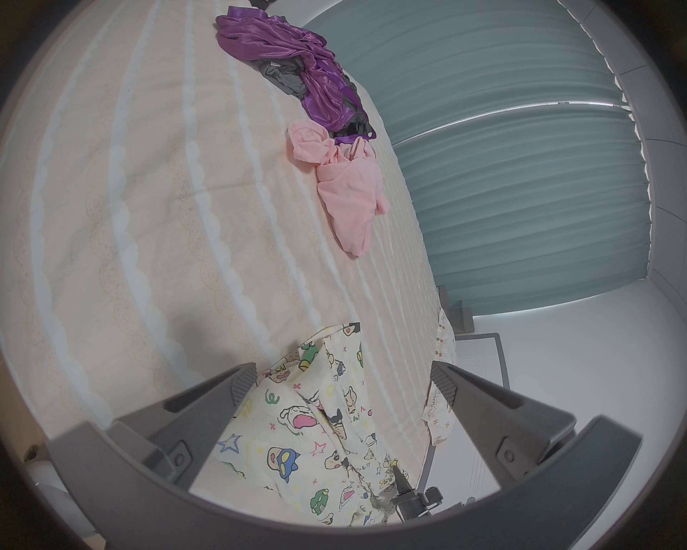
viewer distance to the point at (267,136) - 21.8 centimetres
d(the point at (267,136), the point at (490,134)) - 153.8 centimetres
the point at (280,357) depth - 18.9 centimetres
